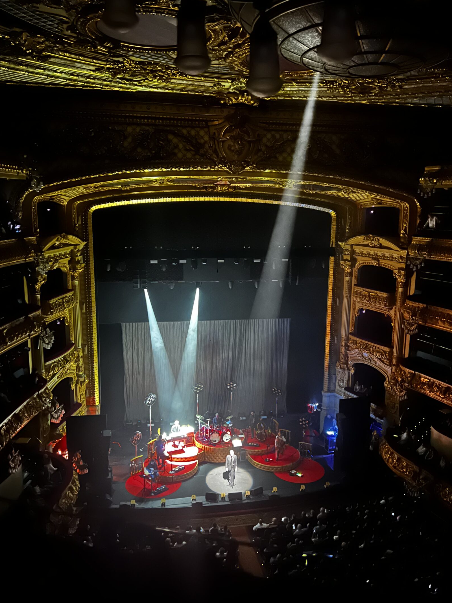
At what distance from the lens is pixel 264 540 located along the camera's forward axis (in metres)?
8.32

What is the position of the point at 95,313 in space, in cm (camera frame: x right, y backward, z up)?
(-365, -1266, -33)

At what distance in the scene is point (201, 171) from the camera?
9532 mm

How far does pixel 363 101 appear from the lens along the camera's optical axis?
780cm

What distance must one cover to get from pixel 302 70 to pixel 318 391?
37.0 feet

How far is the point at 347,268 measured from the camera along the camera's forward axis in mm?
12966

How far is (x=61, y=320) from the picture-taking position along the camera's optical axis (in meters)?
11.5

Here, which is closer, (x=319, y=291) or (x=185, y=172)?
(x=185, y=172)

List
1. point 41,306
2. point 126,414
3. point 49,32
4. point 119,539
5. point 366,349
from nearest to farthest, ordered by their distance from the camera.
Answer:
point 49,32, point 119,539, point 41,306, point 366,349, point 126,414

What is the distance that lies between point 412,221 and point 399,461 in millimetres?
5368

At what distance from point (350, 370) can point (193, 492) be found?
5.62m

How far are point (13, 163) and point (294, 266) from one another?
7.80m

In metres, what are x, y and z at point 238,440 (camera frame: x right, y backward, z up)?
(0.36, -12.73, -3.95)

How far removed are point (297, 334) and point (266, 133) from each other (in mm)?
7944

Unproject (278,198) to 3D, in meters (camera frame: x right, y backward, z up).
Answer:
(1.54, -13.14, 3.02)

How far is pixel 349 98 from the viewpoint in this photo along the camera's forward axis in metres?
7.52

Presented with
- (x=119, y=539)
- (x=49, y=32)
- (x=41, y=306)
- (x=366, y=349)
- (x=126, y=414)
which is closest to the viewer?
(x=49, y=32)

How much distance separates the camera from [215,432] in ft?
42.5

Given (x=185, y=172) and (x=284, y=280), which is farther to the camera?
(x=284, y=280)

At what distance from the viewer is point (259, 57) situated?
7.11 ft

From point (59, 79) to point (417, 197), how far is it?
289 inches

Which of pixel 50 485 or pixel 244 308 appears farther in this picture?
pixel 244 308

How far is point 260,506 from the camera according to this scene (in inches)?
397
